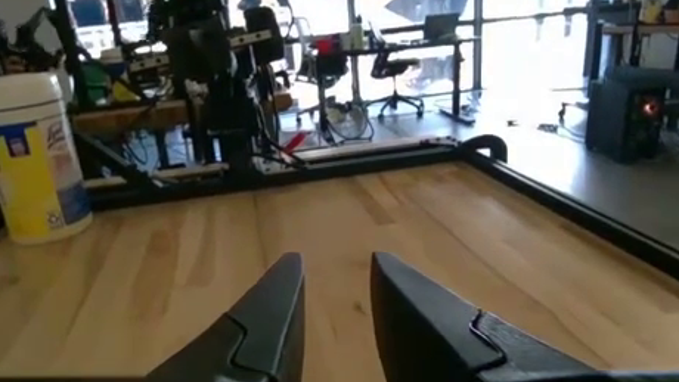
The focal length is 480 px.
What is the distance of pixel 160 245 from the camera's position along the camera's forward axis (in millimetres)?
577

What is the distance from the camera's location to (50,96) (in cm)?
58.4

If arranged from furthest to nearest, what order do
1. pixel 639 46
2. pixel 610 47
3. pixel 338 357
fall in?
pixel 610 47, pixel 639 46, pixel 338 357

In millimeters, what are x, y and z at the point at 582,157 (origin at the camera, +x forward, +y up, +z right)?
(3527, 238, 1701)

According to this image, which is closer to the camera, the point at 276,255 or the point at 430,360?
the point at 430,360

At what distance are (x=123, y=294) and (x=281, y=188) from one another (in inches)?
12.99

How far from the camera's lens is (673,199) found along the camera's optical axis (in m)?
2.722

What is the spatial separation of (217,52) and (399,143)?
0.412 metres

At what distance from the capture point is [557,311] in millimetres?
407

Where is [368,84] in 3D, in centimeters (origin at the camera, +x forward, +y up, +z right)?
(459.1, 100.0, 25.9)

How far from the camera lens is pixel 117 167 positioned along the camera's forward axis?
2.399ft

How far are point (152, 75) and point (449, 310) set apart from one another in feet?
1.817

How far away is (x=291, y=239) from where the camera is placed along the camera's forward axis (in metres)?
0.573

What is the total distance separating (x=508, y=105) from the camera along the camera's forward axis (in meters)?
4.675

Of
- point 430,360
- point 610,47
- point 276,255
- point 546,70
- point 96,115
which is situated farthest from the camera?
point 546,70

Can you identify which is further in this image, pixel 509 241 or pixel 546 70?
pixel 546 70

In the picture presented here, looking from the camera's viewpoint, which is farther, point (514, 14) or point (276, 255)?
point (514, 14)

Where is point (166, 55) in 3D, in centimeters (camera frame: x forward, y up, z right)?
(55.1, 15.9, -20.4)

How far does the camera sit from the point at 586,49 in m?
4.514

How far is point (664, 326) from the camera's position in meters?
0.381

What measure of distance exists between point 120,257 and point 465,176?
1.641ft

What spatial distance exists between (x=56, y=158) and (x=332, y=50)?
3867 mm

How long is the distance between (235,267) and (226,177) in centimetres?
26.5
